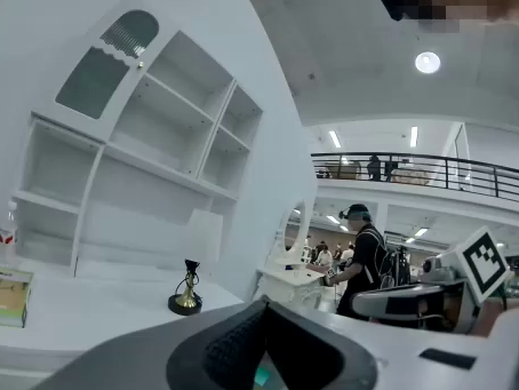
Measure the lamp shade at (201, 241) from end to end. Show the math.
Real size ~ 17.3 cm
Opposite edges: (198, 261), (207, 211)
Size in pixels = sqrt((207 - 198)**2 + (261 - 211)**2) = 51 px
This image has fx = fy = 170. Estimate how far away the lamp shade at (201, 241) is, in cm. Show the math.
Depth = focal length * real size / size in pixels = 170 * 17.3 / 51 = 57.7 cm
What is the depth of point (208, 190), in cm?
91.5
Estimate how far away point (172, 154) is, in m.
0.894
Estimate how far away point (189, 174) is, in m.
0.816
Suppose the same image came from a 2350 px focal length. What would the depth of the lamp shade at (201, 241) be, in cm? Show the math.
Depth = focal length * real size / size in pixels = 2350 * 17.3 / 51 = 797.2 cm
